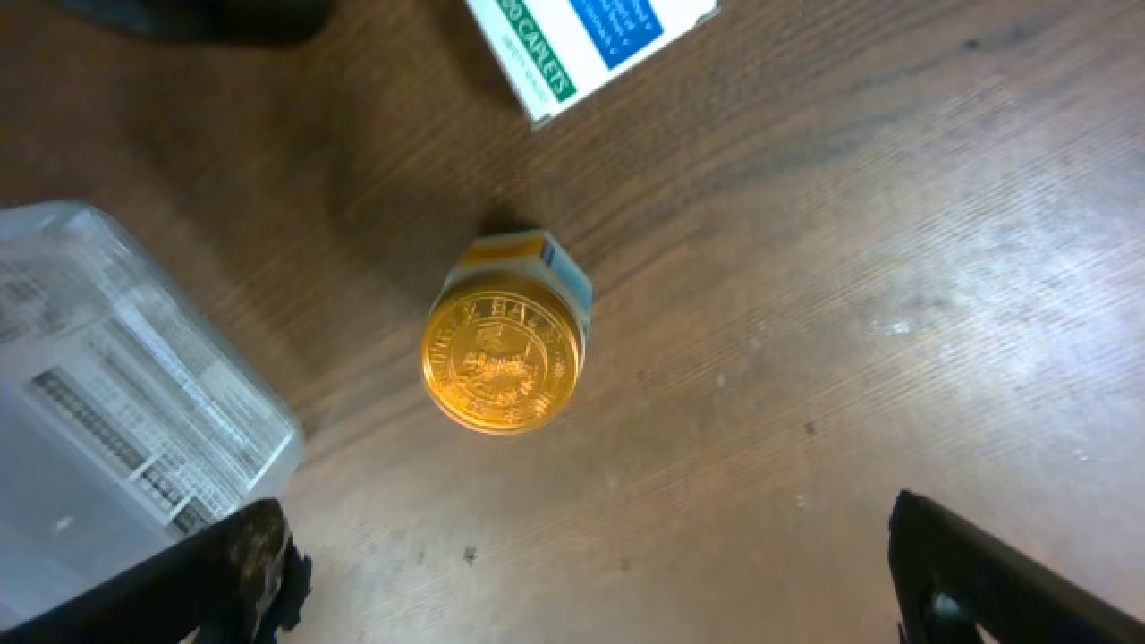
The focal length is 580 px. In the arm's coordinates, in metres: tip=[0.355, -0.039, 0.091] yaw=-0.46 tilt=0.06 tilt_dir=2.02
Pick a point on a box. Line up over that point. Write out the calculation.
Box: pixel (566, 43)
Where the gripper would land: (578, 387)
Offset right in the image ≈ -0.005 m
Offset up in the image ≈ 0.077 m
Image right, in the arm's axes = (cos(yaw), sin(yaw)) = (cos(-0.46), sin(-0.46)) = (0.896, -0.444)
Image up, in the arm's axes = (-sin(yaw), cos(yaw)) = (0.444, 0.896)
Move = offset right * image right + offset up * image up = -0.005 * (0.896, -0.444) + 0.077 * (0.444, 0.896) = (0.030, 0.071) m
Target = tip + move = (0.355, -0.039) + (0.030, 0.071) = (0.385, 0.032) m
Distance to move = sqrt(0.030^2 + 0.071^2) = 0.077 m
Lined up already (within 0.02 m)? 0.077 >= 0.02, so no
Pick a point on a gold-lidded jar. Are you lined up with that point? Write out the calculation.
Gold-lidded jar: pixel (510, 315)
Where the gripper would land: (578, 387)
Offset right in the image ≈ -0.016 m
Offset up in the image ≈ 0.019 m
Image right, in the arm's axes = (cos(yaw), sin(yaw)) = (cos(-0.46), sin(-0.46)) = (0.896, -0.444)
Image up, in the arm's axes = (-sin(yaw), cos(yaw)) = (0.444, 0.896)
Move = offset right * image right + offset up * image up = -0.016 * (0.896, -0.444) + 0.019 * (0.444, 0.896) = (-0.006, 0.024) m
Target = tip + move = (0.355, -0.039) + (-0.006, 0.024) = (0.349, -0.015) m
Distance to move = sqrt((-0.006)^2 + 0.024^2) = 0.025 m
Lined up (within 0.02 m)? 0.025 >= 0.02, so no
